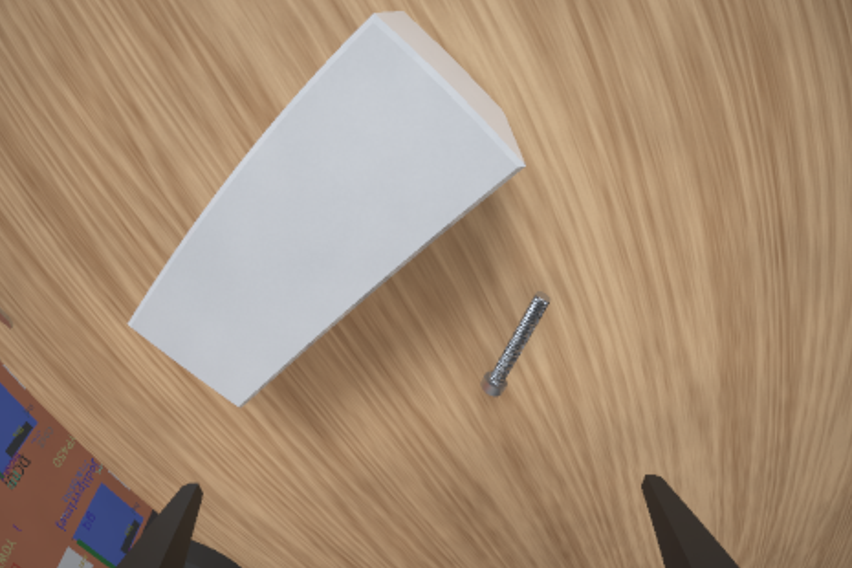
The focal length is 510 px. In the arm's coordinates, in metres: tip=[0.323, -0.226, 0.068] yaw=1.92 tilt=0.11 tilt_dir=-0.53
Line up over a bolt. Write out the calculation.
Bolt: pixel (513, 345)
Where the gripper would land: (438, 291)
Offset right in the image ~ 0.027 m
Offset up in the image ~ -0.017 m
Image right, in the arm's axes = (cos(yaw), sin(yaw)) = (cos(1.92), sin(1.92)) = (-0.342, 0.940)
Image up, in the arm's axes = (-sin(yaw), cos(yaw)) = (-0.940, -0.342)
Move = offset right * image right + offset up * image up = 0.027 * (-0.342, 0.940) + (-0.017) * (-0.940, -0.342) = (0.007, 0.031) m
New position = tip + move = (0.323, -0.226) + (0.007, 0.031) = (0.330, -0.195) m
Length of the move = sqrt(0.007**2 + 0.031**2) = 0.032 m
Lined up already (within 0.02 m)? 0.032 >= 0.02, so no
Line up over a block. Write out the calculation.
Block: pixel (328, 206)
Where the gripper would land: (438, 291)
Offset right in the image ~ -0.020 m
Offset up in the image ~ 0.053 m
Image right, in the arm's axes = (cos(yaw), sin(yaw)) = (cos(1.92), sin(1.92)) = (-0.342, 0.940)
Image up, in the arm's axes = (-sin(yaw), cos(yaw)) = (-0.940, -0.342)
Move = offset right * image right + offset up * image up = -0.020 * (-0.342, 0.940) + 0.053 * (-0.940, -0.342) = (-0.043, -0.037) m
New position = tip + move = (0.323, -0.226) + (-0.043, -0.037) = (0.280, -0.263) m
Length of the move = sqrt((-0.043)**2 + (-0.037)**2) = 0.057 m
Lined up already (within 0.02 m)? 0.057 >= 0.02, so no
